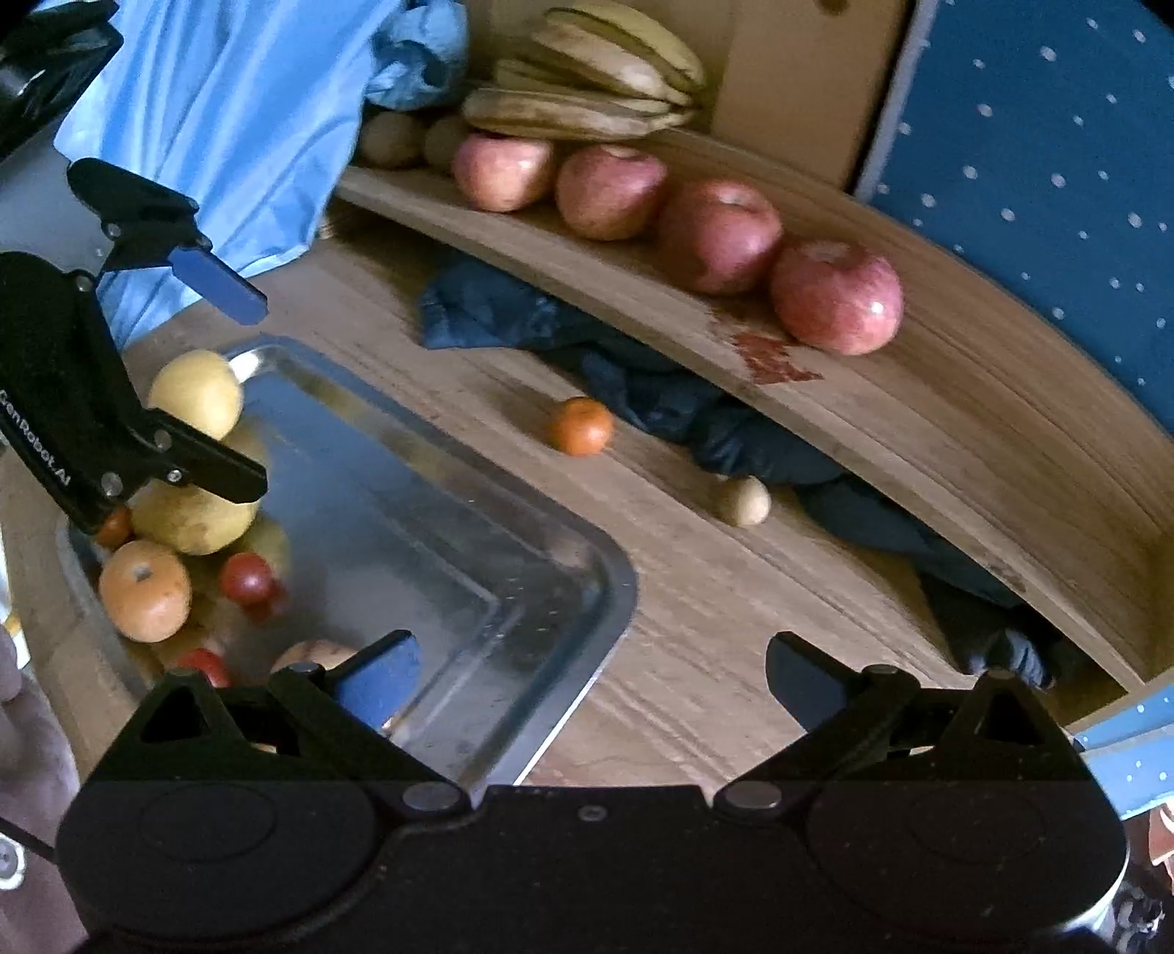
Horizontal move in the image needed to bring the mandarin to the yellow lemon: left.
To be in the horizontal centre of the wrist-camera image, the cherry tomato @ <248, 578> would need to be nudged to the right.
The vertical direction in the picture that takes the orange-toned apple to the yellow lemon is up.
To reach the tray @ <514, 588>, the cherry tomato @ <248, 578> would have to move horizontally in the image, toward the right.
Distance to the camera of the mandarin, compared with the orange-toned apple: farther.
